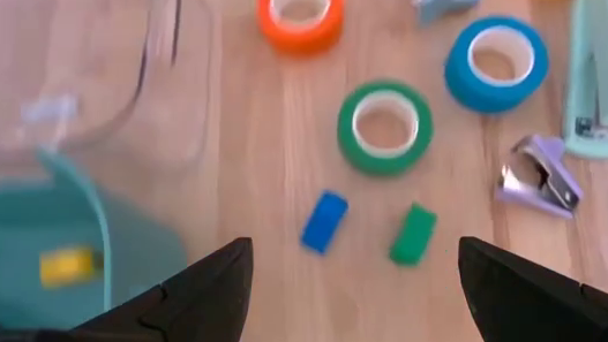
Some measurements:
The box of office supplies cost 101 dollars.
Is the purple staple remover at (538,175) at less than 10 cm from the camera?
Nope.

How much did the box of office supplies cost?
The box of office supplies cost 101 dollars.

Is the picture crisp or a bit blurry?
The picture is a bit blurry, with soft edges on many of the objects.

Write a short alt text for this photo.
A gripper hovers over a wooden surface scattered with colourful tape rolls, small blocks and desk supplies.

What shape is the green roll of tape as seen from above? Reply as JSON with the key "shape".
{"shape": "ring"}

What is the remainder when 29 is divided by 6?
The remainder is 5.

